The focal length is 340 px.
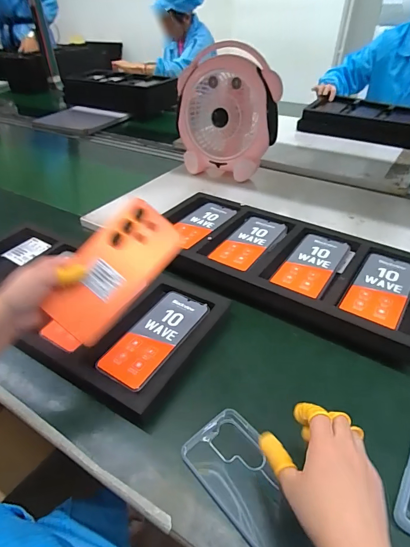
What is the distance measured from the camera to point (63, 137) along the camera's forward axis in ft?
4.156

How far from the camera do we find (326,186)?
0.888 m

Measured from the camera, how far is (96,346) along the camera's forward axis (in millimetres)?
469

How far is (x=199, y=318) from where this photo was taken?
501mm

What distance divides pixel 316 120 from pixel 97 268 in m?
1.067

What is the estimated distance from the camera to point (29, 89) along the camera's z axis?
6.405 ft

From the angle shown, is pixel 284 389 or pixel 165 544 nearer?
pixel 284 389

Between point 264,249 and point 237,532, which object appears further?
point 264,249

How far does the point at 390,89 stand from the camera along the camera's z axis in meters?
1.486

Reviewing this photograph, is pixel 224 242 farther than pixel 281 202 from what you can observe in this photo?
No

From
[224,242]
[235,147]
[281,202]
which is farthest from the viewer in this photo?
[235,147]

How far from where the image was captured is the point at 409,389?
0.421 metres

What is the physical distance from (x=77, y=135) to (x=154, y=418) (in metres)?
1.200

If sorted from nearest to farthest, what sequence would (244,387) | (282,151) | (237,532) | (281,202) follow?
(237,532), (244,387), (281,202), (282,151)

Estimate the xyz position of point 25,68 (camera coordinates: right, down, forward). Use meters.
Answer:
(-0.985, -1.112, 1.926)

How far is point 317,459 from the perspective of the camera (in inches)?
10.68

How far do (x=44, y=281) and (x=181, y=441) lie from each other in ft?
0.768

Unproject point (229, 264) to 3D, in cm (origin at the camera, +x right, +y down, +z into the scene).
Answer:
(3.9, -1.3, 57.0)

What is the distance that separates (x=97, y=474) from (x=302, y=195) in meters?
0.752

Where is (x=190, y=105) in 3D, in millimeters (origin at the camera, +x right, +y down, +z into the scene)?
(-38, -413, 886)

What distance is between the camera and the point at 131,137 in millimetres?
1267

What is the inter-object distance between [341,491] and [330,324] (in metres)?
0.253

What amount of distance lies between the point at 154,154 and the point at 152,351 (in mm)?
868
